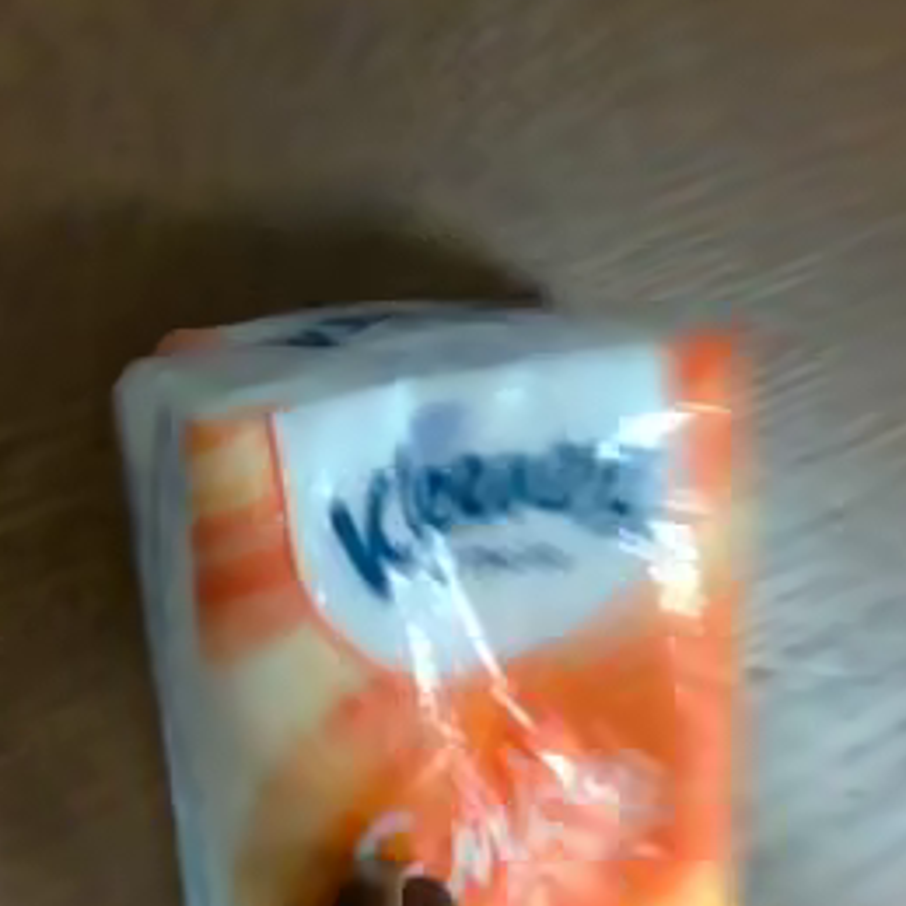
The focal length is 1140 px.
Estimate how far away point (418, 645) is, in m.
0.09
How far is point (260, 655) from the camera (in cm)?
8.7
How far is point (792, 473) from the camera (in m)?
0.14
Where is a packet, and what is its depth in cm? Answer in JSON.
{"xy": [432, 473], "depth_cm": 8.7}
